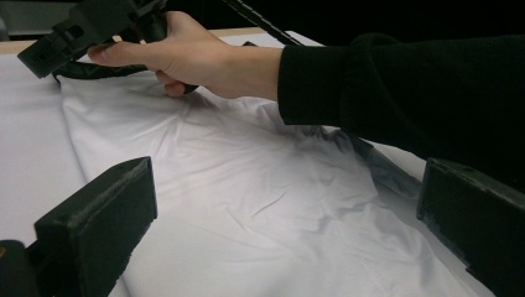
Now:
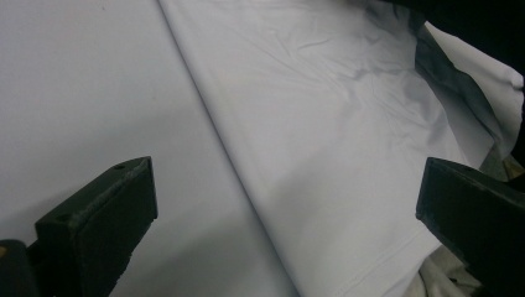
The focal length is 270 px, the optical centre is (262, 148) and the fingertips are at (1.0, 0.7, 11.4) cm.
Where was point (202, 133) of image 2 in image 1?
out of view
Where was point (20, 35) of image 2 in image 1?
out of view
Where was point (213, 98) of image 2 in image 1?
out of view
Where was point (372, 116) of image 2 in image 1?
[348, 274]
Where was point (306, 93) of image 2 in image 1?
[267, 271]
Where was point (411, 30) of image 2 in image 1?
[360, 161]
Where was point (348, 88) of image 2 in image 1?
[313, 246]
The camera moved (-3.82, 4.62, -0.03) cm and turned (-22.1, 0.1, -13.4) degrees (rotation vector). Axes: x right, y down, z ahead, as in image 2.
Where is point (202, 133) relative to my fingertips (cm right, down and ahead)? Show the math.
Same point in image 1: out of view, so can't triangulate
Depth ≈ 14.6 cm
Right of the camera = (x - centre x) · depth / focal length = (202 - 262) · 14.6 / 270 = -3.2 cm
Down from the camera = (y - centre y) · depth / focal length = (133 - 148) · 14.6 / 270 = -0.8 cm
Offset = (right, down, depth) - fingertips = (-3.2, -0.8, 14.6) - (1.0, 0.7, 11.4) = (-4.2, -1.5, 3.2) cm
Between the fingers? no
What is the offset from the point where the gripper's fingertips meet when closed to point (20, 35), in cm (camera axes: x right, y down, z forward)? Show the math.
Same point in image 1: out of view, so can't triangulate
Depth ≈ 13.2 cm
Right of the camera ≈ -12.0 cm
Down from the camera ≈ -5.6 cm
Offset = (right, down, depth) - fingertips = (-12.0, -5.6, 13.2) - (1.0, 0.7, 11.4) = (-13.0, -6.3, 1.8) cm
Between the fingers? no
